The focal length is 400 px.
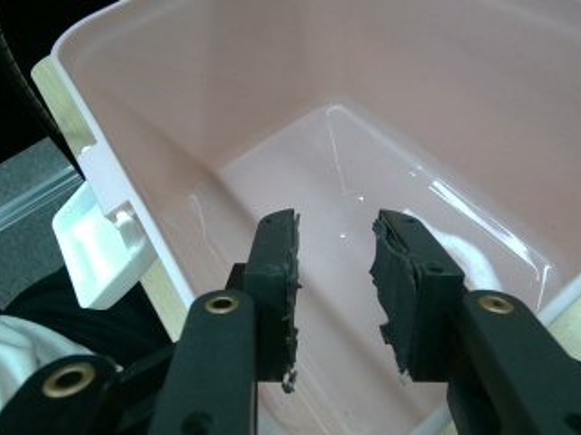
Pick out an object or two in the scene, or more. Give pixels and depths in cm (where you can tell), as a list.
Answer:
- white latch [95,245]
- box [425,109]: 22.6 cm

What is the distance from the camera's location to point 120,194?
117mm

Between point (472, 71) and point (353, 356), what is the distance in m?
0.150

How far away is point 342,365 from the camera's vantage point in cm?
19.5

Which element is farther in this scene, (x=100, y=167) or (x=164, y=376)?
(x=100, y=167)

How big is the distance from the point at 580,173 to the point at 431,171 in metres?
0.094

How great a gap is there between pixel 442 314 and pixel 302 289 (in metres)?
0.156

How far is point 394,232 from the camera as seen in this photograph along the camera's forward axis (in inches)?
3.45

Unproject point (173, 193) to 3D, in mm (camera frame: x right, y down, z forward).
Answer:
(-78, -16, 267)

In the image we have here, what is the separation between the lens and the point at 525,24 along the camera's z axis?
14.4 centimetres

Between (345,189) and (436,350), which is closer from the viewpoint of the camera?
(436,350)

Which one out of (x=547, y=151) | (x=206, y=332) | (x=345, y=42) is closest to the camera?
(x=206, y=332)

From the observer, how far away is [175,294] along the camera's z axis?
23.9 centimetres

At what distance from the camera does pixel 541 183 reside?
0.599 ft

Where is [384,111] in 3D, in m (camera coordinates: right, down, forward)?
(0.063, -0.071, 0.261)

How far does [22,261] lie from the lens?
1.141 meters

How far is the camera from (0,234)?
3.985ft

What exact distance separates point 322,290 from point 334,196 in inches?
2.60
